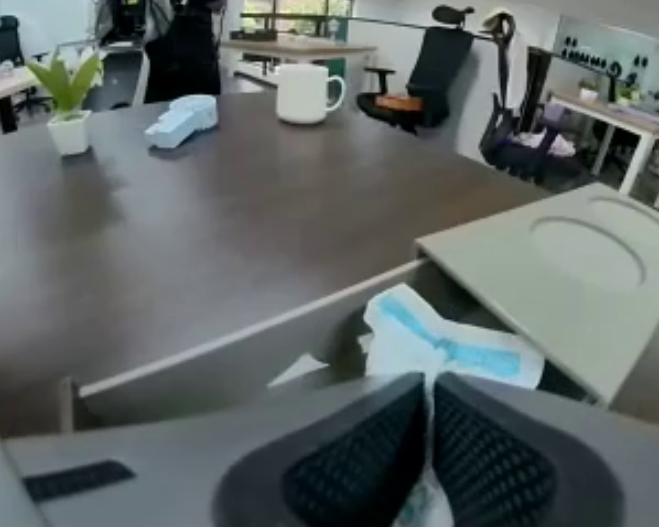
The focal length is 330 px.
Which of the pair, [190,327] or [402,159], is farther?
[402,159]

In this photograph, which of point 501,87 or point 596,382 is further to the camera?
point 501,87

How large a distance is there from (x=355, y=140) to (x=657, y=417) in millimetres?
505

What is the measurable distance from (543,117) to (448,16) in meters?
0.98

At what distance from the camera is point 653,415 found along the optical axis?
0.14 m

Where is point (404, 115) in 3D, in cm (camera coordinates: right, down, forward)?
(44.0, -93.6, 193.4)

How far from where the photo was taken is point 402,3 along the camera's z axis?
4811 millimetres

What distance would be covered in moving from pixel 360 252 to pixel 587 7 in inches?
243.71

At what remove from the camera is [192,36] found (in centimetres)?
134.6

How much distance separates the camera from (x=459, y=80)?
1.97 m

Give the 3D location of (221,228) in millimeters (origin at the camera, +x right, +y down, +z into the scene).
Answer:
(-98, -30, 308)

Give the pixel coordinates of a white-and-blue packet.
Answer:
[446, 342]

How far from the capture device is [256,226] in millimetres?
312

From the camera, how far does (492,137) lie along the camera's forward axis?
1552mm

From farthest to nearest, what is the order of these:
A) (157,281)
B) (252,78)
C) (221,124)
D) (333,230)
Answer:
(252,78), (221,124), (333,230), (157,281)

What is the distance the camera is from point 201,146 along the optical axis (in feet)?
1.50

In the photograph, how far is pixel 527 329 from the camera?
11.8 centimetres

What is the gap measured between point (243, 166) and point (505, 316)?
1.197ft
